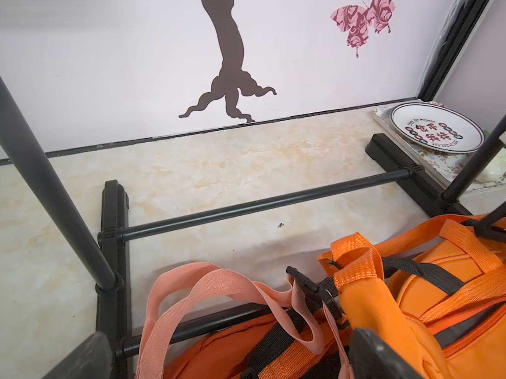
### What about the bags at (x=463, y=342), within 700 mm of the jaw tips?
[A] Yes
[B] No
[A]

